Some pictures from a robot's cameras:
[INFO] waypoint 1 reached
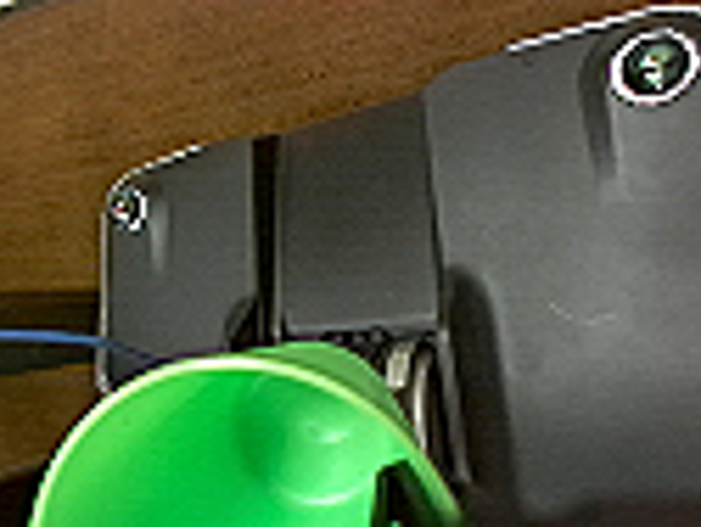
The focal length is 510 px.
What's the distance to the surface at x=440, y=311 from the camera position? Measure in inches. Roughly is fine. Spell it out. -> fifteen inches
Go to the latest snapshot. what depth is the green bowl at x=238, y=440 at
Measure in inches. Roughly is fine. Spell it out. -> seven inches
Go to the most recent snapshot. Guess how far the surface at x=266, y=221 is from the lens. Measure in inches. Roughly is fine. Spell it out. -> twenty-one inches
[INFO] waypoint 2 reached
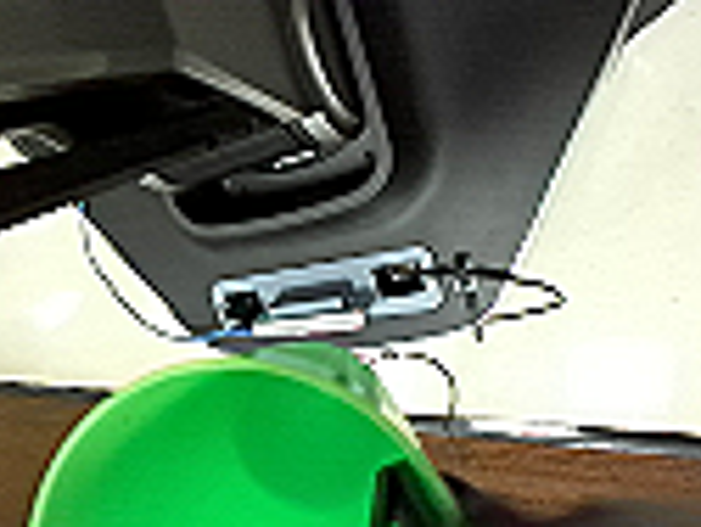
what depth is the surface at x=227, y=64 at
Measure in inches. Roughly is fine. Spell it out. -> ten inches
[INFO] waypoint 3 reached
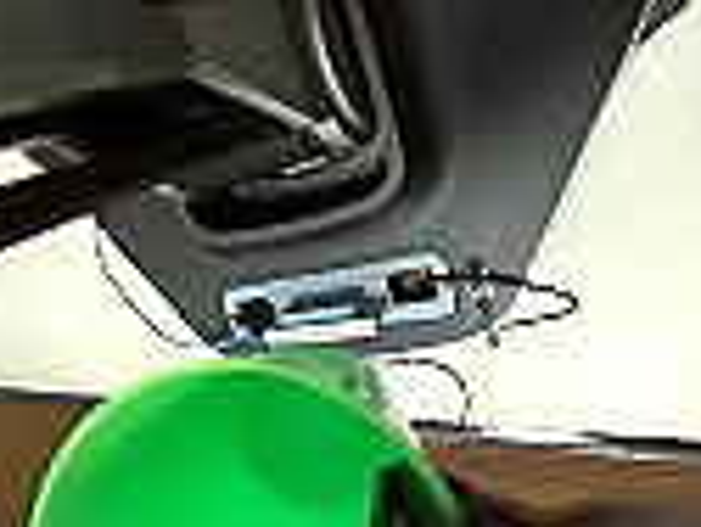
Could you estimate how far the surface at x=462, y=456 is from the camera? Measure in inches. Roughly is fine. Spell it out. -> thirty-four inches
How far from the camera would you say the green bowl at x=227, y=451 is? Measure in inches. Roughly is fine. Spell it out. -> seven inches
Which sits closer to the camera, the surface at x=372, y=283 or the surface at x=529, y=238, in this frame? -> the surface at x=529, y=238
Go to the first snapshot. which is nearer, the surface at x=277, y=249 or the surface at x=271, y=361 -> the surface at x=271, y=361
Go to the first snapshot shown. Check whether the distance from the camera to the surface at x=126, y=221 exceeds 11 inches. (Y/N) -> Y
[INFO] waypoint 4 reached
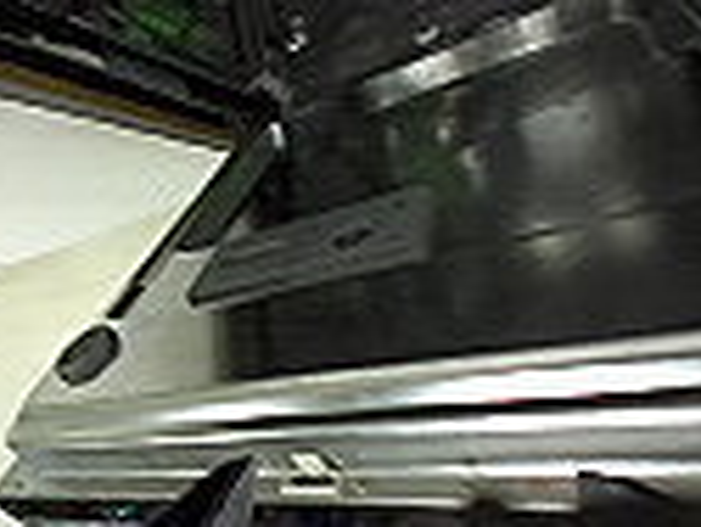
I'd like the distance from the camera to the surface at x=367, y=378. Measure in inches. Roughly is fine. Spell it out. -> ten inches
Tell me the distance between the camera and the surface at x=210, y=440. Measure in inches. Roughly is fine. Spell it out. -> eleven inches
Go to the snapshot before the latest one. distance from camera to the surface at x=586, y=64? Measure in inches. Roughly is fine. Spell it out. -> thirteen inches
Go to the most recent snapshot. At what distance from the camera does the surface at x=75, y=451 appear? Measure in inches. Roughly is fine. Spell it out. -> fourteen inches
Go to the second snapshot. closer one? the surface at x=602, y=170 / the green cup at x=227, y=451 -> the green cup at x=227, y=451
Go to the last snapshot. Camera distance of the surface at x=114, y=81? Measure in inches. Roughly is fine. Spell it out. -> twenty-three inches
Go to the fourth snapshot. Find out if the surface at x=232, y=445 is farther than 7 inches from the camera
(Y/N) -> Y
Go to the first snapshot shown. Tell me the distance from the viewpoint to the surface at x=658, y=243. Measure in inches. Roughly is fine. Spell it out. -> fourteen inches
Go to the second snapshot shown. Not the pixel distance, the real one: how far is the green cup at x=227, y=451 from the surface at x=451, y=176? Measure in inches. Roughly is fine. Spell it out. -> ten inches
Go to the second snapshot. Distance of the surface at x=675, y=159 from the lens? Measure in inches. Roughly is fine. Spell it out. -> twenty-four inches
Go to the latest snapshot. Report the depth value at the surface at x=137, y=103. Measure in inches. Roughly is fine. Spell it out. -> twenty-five inches
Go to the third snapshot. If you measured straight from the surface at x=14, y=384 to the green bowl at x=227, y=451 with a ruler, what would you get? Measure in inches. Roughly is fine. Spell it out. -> fifty-seven inches
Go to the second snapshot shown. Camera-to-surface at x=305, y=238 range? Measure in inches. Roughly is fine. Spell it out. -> seventeen inches
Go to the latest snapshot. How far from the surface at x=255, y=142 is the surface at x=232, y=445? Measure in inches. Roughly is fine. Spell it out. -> twenty-one inches
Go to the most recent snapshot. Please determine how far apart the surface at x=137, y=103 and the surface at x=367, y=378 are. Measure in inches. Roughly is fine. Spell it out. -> twenty-one inches
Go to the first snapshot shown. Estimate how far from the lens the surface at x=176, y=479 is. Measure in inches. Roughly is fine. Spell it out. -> six inches
